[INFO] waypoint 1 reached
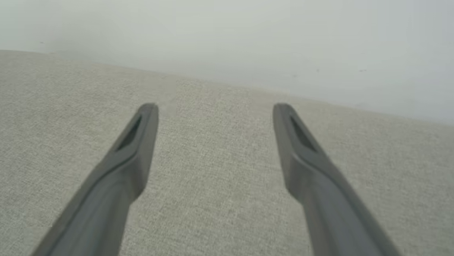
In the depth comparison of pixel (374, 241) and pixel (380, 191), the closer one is pixel (374, 241).
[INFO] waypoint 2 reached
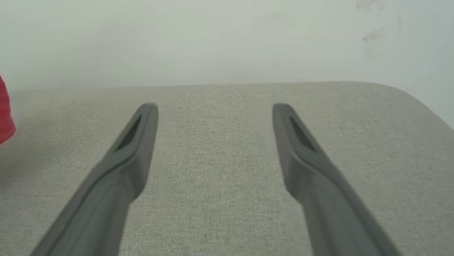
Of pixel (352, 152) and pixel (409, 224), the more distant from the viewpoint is pixel (352, 152).
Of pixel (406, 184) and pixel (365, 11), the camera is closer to pixel (406, 184).
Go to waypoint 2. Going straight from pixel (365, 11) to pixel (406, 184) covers 0.41 meters.
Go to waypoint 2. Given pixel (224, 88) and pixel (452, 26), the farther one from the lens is pixel (452, 26).
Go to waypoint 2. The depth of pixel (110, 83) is 0.64 meters.
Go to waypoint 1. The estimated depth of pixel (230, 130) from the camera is 0.33 meters.
